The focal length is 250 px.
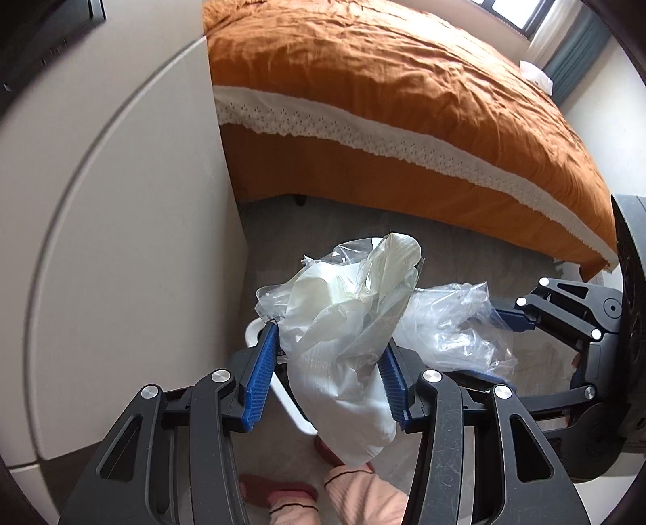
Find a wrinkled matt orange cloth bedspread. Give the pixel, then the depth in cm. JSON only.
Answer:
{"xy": [403, 81], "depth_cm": 33.2}

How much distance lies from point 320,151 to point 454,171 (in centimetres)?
29.9

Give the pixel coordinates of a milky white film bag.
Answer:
(347, 347)

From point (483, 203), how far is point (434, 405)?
26.36 inches

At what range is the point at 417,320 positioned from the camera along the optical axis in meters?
0.124

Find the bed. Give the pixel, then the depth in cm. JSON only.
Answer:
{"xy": [403, 101], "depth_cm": 34.4}

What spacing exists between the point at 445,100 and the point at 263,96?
331mm

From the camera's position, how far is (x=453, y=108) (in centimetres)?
34.8

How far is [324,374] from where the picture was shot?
0.100 m

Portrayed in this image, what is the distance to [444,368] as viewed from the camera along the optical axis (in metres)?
0.121

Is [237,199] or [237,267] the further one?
[237,199]

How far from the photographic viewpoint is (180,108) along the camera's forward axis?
0.151 metres

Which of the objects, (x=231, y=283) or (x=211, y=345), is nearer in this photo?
(x=211, y=345)

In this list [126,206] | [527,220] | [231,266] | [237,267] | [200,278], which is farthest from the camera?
[527,220]

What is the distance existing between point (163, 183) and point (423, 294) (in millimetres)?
207

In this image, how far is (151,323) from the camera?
6.66 inches

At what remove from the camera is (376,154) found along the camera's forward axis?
46.0 cm

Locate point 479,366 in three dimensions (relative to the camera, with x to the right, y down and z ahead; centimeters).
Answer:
(9.8, 6.0, 12.4)

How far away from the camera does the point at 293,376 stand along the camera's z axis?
0.105 meters

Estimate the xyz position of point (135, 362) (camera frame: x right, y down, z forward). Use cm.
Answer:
(-14.4, 7.1, 14.0)
